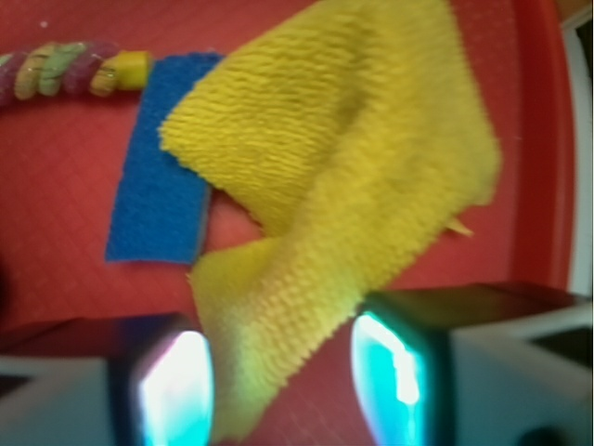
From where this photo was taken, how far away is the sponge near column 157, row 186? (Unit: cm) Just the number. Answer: 9.8
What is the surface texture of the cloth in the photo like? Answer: It has a fuzzy, ridged texture like terry towelling.
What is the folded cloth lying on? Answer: A red tray
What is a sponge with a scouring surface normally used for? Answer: Scrubbing and cleaning dishes or surfaces
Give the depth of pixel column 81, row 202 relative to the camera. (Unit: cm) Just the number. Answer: 11.2
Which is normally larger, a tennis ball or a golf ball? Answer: A tennis ball
